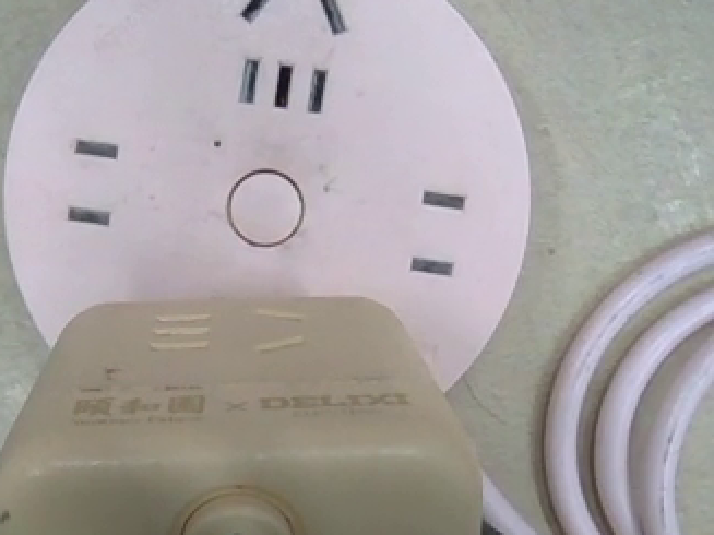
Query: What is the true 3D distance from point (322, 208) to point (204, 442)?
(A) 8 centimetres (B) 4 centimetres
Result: A
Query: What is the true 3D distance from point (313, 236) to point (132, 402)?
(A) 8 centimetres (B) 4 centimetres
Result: A
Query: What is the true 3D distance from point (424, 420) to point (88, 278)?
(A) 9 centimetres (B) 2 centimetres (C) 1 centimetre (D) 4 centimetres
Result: A
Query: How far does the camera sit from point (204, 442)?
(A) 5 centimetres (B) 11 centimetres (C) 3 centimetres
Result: B
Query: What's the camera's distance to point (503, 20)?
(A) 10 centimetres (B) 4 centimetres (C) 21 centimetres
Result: C
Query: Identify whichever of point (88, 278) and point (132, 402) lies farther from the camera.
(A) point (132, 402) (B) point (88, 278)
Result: B
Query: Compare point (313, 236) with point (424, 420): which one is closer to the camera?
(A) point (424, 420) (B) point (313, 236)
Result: A
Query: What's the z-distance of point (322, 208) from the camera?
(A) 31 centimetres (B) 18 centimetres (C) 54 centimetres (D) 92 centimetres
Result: B
